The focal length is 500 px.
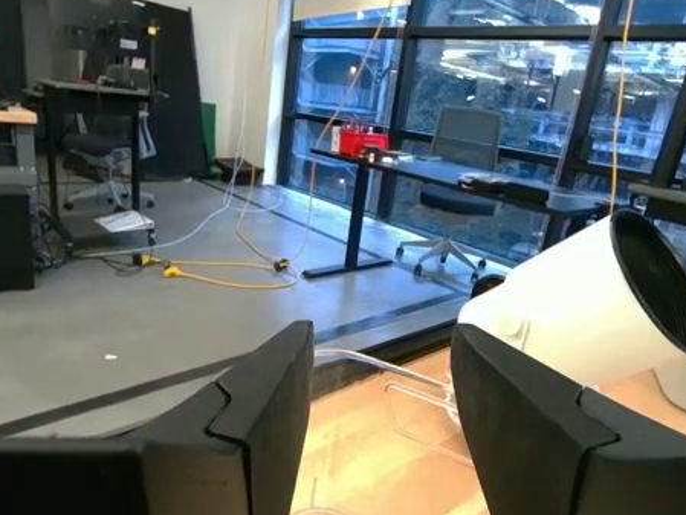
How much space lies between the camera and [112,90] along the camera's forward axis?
2.676m

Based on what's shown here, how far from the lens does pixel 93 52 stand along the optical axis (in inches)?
104.82

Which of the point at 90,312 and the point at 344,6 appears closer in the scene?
the point at 90,312

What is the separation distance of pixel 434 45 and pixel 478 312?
406.0 centimetres

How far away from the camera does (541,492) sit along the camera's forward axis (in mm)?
68

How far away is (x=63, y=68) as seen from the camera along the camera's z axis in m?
2.650

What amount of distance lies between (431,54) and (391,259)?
5.807 ft

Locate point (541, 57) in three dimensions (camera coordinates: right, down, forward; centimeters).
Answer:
(139.5, -140.7, 348.0)

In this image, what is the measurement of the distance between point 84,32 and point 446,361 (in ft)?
9.412

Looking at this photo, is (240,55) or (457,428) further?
(240,55)

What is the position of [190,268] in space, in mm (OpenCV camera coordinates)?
(-910, 64, 2930)

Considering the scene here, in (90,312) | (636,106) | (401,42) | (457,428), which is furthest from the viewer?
(401,42)

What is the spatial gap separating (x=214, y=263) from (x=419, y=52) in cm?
248.9

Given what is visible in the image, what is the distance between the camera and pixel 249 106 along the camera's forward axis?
4.976 meters

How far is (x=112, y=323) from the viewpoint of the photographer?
2184 mm

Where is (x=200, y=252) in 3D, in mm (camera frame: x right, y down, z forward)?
(-919, -29, 3182)

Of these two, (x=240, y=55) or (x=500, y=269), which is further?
(x=240, y=55)

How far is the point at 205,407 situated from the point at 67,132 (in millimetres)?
3620

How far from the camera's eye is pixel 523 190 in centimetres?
203.1

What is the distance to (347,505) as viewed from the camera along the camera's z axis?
0.317 m

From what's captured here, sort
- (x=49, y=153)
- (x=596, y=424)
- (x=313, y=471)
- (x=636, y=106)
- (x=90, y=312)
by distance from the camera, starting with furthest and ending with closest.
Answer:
(x=636, y=106) > (x=49, y=153) > (x=90, y=312) > (x=313, y=471) > (x=596, y=424)

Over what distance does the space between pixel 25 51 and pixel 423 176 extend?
3.136 meters

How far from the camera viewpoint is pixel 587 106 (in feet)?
10.770
